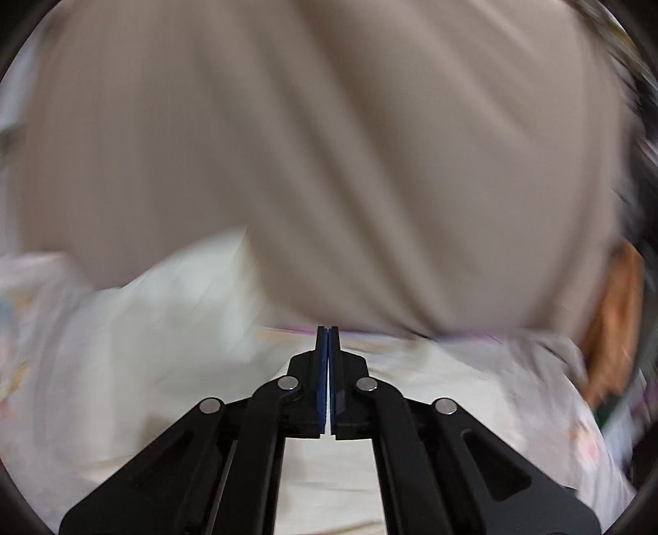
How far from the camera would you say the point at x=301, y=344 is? 32.0 cm.
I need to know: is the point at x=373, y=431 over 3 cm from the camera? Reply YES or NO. YES.
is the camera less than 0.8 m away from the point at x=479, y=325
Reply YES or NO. YES.
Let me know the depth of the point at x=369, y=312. 32.7 cm.
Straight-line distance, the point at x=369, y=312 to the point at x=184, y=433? 29.2 cm.
